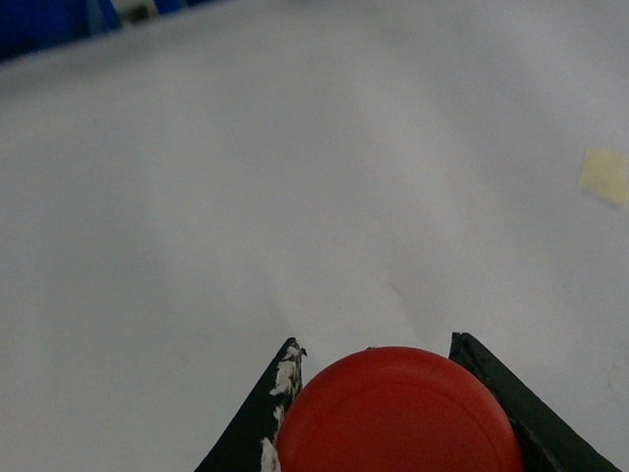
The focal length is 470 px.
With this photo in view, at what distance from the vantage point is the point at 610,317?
192 millimetres

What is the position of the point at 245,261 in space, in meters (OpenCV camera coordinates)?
(-0.033, 0.013, 0.227)

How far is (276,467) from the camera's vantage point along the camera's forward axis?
67 millimetres

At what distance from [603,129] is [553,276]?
0.097 meters

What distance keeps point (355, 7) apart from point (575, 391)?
10.52 inches

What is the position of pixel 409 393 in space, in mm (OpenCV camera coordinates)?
(14, 23, 67)

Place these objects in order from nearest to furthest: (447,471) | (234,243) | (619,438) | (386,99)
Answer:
(447,471) < (619,438) < (234,243) < (386,99)

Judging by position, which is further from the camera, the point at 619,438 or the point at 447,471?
the point at 619,438

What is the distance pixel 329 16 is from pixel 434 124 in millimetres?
117

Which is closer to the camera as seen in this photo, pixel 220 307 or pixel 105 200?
pixel 220 307

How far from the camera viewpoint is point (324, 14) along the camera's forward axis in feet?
1.034

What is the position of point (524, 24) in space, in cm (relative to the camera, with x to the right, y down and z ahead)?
(13.3, -13.4, 29.0)

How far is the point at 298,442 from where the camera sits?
6.6cm

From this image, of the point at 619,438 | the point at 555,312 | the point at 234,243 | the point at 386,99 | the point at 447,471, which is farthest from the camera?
the point at 386,99

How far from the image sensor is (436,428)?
0.064m

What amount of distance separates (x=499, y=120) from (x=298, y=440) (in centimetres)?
23.4

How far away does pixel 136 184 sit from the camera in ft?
0.851

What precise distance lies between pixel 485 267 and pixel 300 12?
8.57 inches

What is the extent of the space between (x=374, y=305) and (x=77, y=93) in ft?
0.768

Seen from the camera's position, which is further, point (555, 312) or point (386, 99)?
point (386, 99)

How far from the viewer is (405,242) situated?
22.2cm

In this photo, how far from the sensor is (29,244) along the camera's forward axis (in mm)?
248

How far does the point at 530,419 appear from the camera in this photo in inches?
2.86
